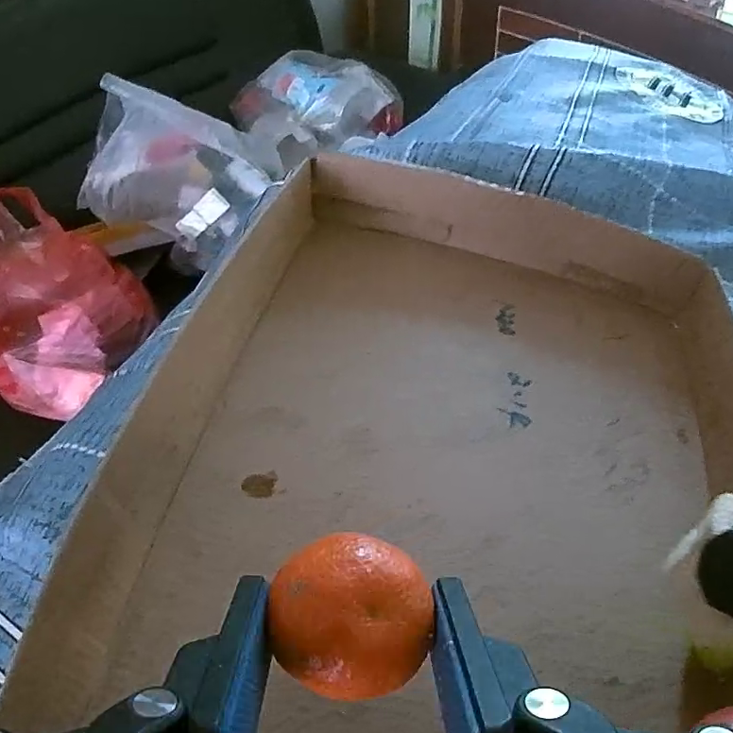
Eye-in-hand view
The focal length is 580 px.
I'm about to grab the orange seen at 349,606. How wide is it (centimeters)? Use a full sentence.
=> Measured across, the orange seen at 349,606 comes to 3.1 cm.
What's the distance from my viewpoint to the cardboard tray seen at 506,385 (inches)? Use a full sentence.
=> The camera is separated from the cardboard tray seen at 506,385 by 8.6 in.
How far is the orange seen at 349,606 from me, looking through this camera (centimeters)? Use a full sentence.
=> The orange seen at 349,606 sits 10.3 cm from the camera.
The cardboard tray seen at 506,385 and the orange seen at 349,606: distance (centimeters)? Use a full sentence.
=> The real-world distance between the cardboard tray seen at 506,385 and the orange seen at 349,606 is approximately 14.1 cm.
